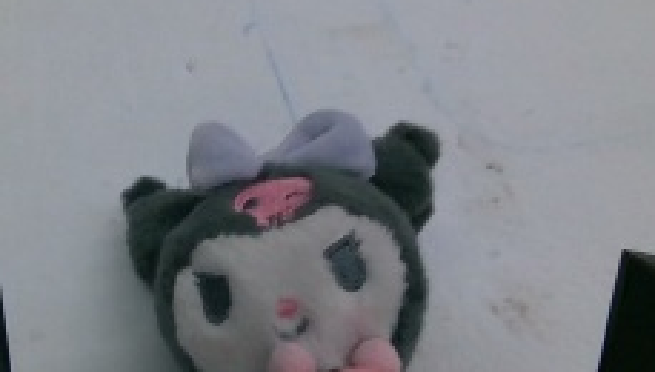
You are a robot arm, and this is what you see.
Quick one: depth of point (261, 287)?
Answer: Depth: 12.5 centimetres.
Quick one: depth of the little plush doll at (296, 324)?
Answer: Depth: 12.4 centimetres.
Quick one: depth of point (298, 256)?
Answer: Depth: 12.7 centimetres.
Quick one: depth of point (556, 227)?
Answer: Depth: 20.6 centimetres.
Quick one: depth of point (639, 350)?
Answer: Depth: 9.4 centimetres.
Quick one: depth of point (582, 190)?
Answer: Depth: 21.7 centimetres.
